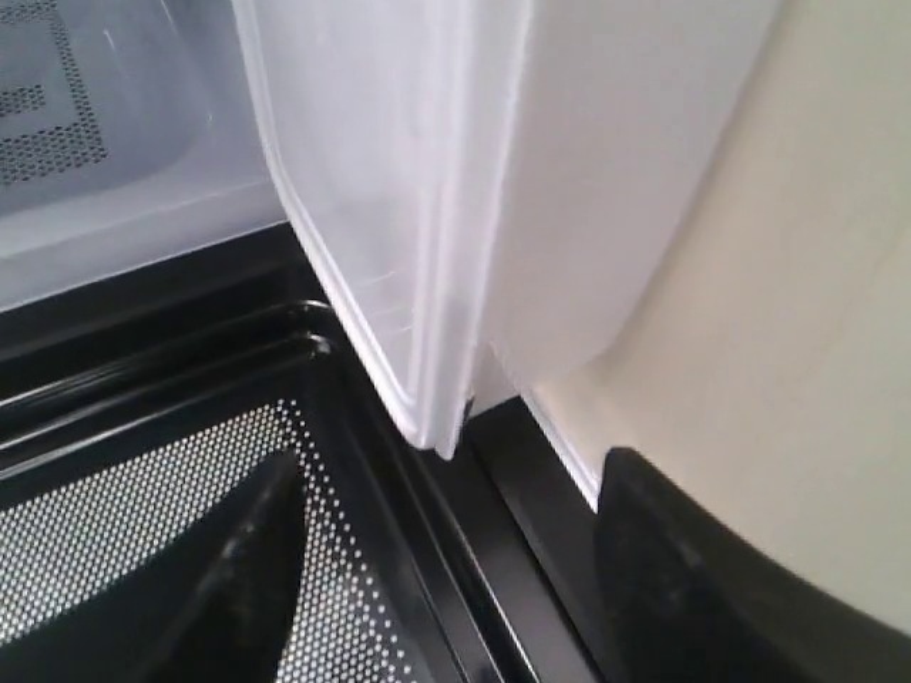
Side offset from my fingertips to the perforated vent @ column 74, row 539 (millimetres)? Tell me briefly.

111mm to the left, approximately.

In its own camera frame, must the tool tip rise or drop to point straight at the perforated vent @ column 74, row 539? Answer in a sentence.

I'd say down.

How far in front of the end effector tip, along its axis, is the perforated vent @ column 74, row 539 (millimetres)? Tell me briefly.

The perforated vent @ column 74, row 539: 74mm.

